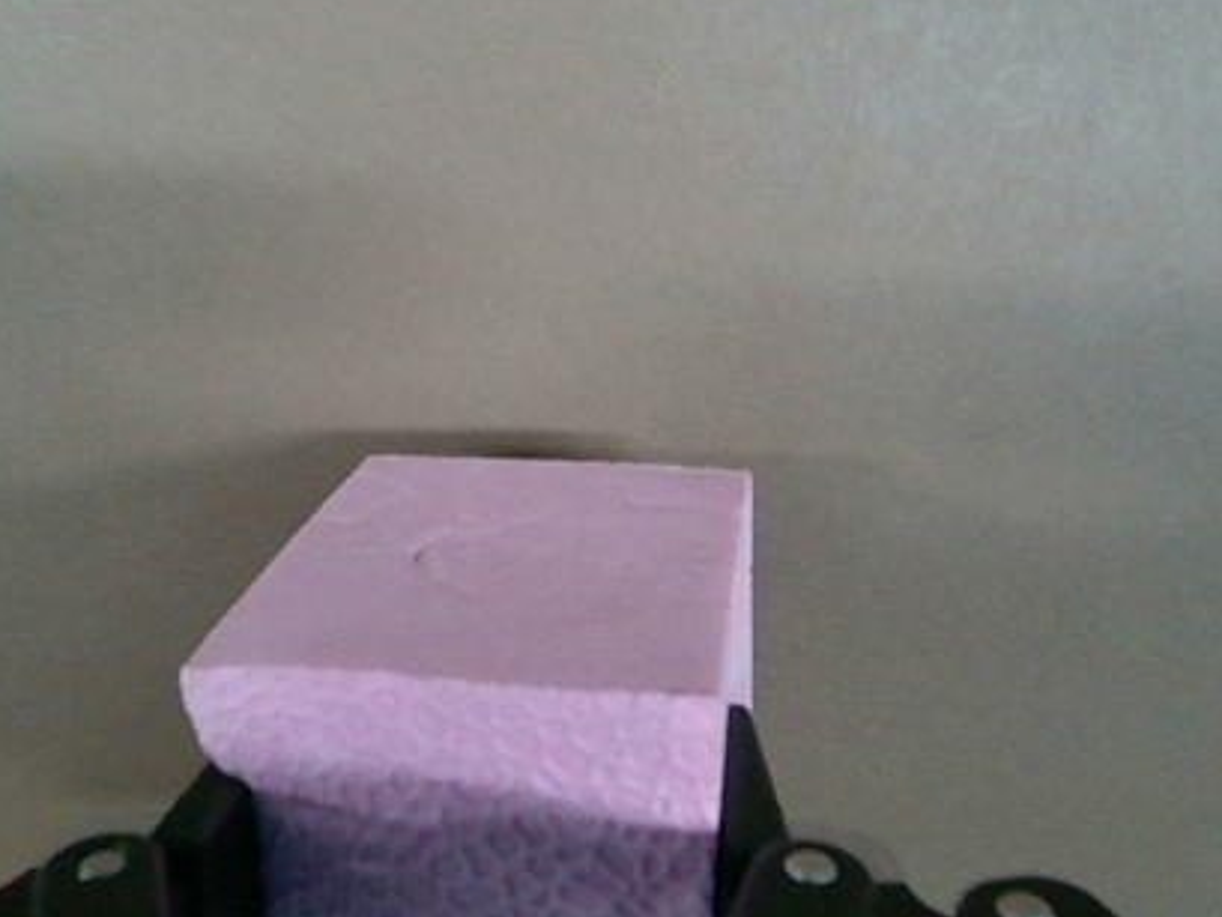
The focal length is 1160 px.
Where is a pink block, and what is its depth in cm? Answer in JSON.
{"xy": [473, 688], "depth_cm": 12.0}
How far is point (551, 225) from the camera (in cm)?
20.3
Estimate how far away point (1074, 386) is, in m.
0.213
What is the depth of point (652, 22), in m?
0.197
